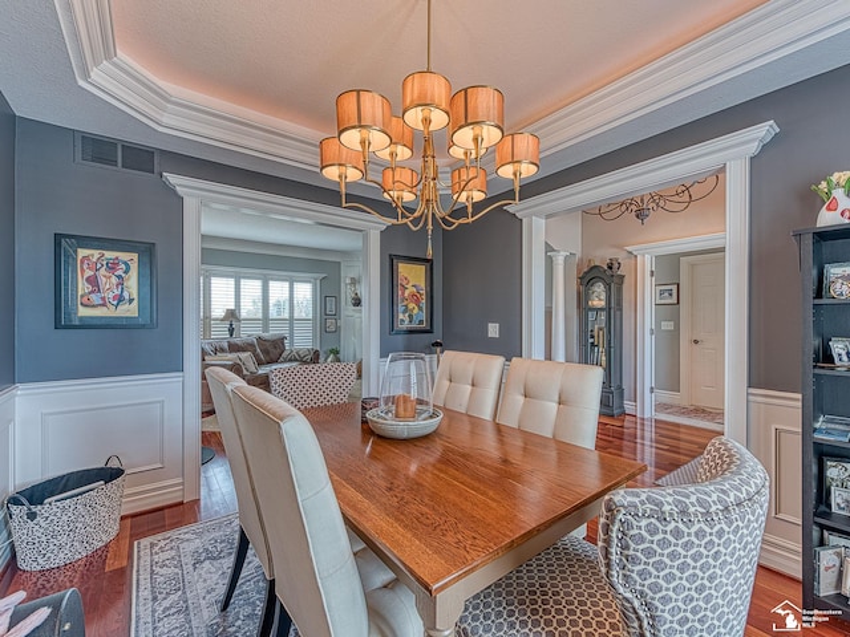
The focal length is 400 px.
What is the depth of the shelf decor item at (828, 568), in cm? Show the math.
Endpoints: (829, 546), (829, 595)
Actual size ≈ 20.4 cm
Apparent size = 595 - 546 = 49 px
Distance from the camera = focal length * actual size / apparent size = 400 * 20.4 / 49 = 166.5 cm
